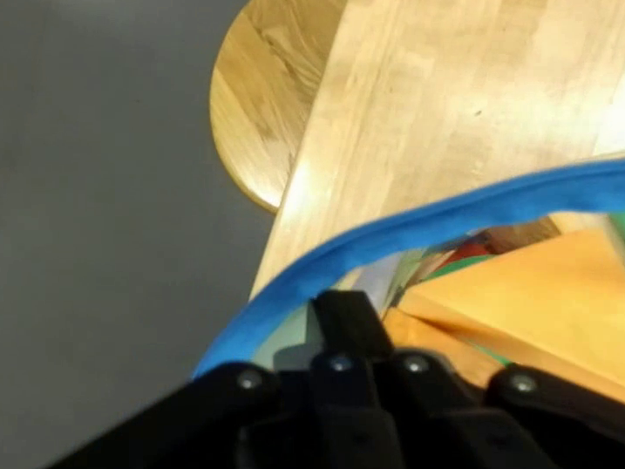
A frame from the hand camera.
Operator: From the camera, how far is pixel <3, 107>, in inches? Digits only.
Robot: 77.0
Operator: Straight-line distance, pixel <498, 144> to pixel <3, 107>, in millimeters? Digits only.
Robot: 1918
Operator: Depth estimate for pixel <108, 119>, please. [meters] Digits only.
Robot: 1.789
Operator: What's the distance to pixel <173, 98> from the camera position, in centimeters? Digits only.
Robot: 170.7
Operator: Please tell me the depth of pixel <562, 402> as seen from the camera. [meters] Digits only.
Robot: 0.118
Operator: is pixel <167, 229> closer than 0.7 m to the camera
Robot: no
